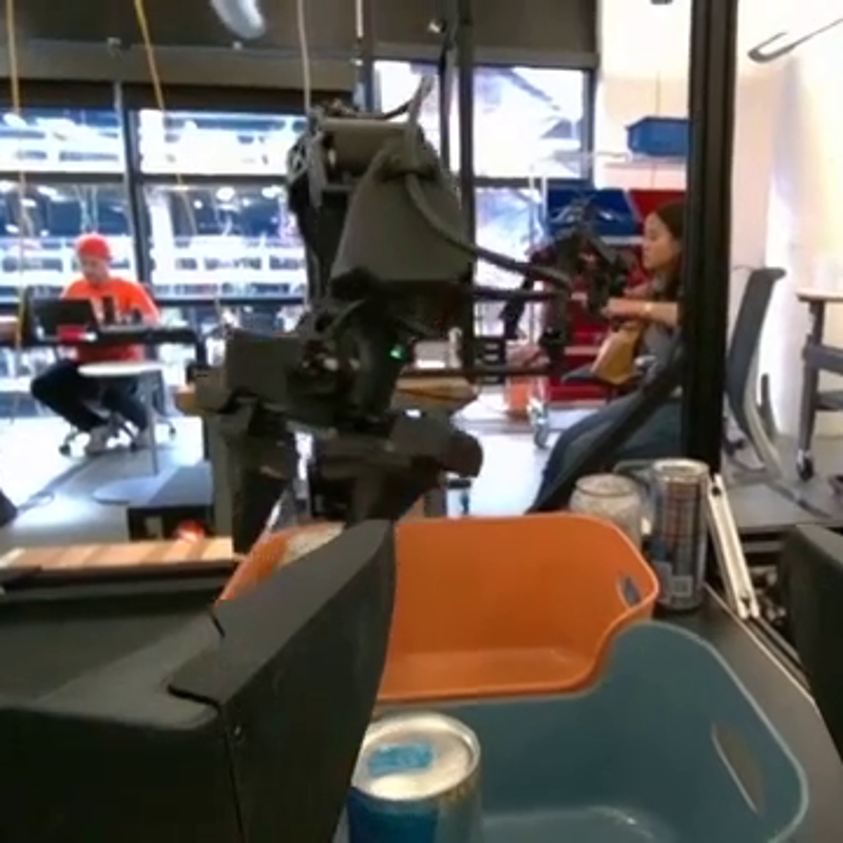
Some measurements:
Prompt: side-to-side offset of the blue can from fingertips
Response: Left: 5.1 cm

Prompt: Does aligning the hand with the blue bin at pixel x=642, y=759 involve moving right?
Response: Yes

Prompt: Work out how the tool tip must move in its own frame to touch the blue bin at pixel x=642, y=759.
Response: Right: 6.0 cm, down: 28.0 cm, forward: 25.6 cm

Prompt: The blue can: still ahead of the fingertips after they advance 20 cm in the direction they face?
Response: No

